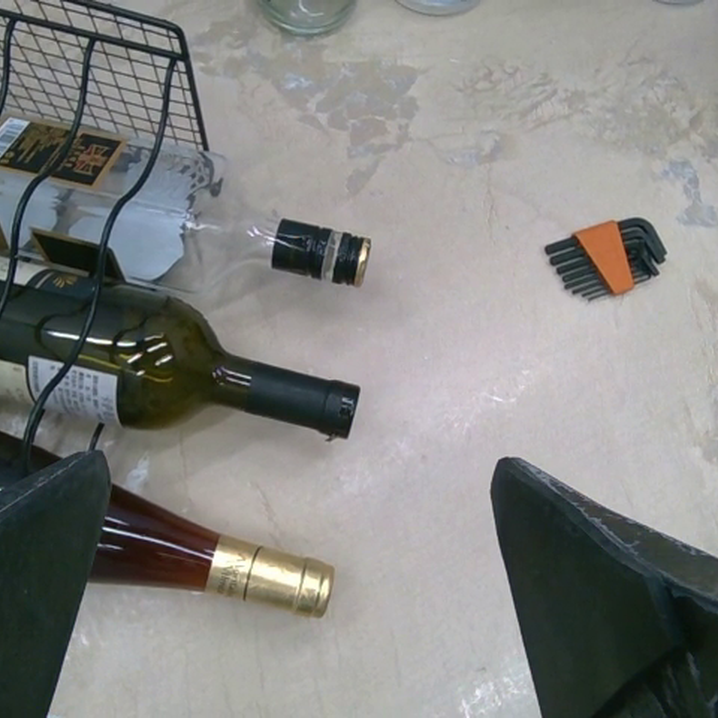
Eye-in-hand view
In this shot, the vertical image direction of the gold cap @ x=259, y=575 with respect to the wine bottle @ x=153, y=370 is down.
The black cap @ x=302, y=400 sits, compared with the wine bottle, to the right in the photo.
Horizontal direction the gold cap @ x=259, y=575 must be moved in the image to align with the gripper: right.
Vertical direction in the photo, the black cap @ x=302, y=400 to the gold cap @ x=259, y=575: down.
